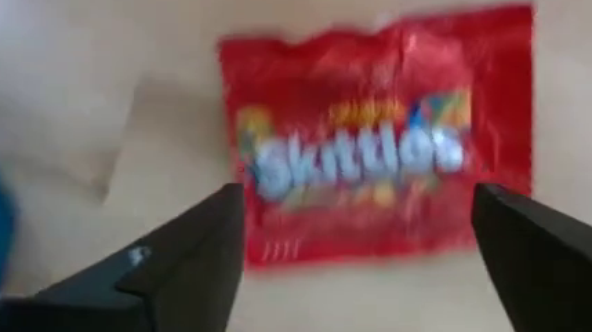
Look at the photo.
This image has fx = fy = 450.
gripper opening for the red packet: 86 mm
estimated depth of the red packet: 128 mm
